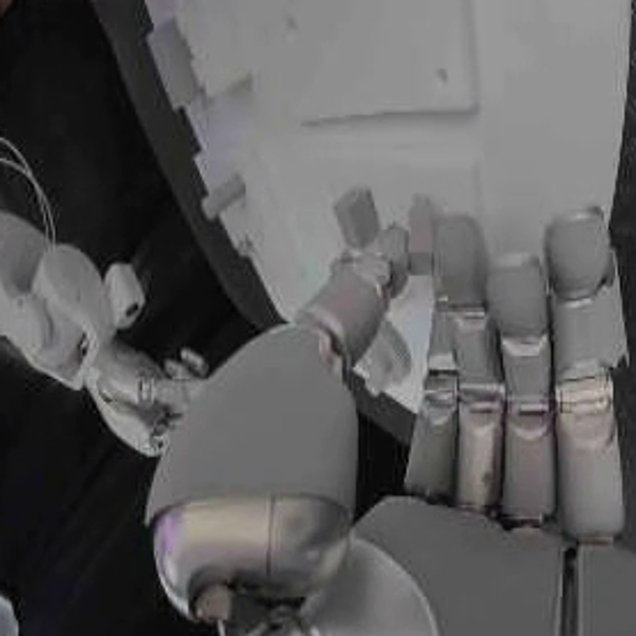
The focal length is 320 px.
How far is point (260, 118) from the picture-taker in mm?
208

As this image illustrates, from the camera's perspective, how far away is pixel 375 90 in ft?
0.382

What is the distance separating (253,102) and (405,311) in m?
0.159

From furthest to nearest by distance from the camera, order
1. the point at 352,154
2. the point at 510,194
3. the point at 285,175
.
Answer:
1. the point at 285,175
2. the point at 352,154
3. the point at 510,194

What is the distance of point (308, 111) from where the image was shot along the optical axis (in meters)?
0.156

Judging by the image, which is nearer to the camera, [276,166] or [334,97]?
[334,97]

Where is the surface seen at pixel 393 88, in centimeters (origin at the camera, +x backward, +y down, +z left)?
(-10.9, -7.2, -2.6)

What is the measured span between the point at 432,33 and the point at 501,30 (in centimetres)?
2.3

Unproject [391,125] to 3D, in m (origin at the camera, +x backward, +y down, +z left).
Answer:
(-0.130, -0.070, -0.030)

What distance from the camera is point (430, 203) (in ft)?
0.417

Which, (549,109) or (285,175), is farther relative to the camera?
(285,175)

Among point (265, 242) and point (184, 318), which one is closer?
point (265, 242)

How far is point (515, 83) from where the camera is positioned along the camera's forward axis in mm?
79

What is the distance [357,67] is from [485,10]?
5.7cm

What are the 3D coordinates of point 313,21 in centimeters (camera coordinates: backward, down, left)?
(-12.0, -10.5, 0.8)

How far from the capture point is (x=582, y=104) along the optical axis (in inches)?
2.54

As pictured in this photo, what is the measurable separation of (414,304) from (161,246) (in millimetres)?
1279

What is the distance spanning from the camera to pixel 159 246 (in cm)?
123.2

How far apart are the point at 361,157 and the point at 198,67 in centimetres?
15.9

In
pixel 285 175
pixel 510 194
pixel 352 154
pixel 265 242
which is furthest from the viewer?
pixel 265 242

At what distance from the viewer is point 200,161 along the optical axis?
319 millimetres

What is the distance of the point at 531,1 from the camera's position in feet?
0.197

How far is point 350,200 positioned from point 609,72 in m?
0.117
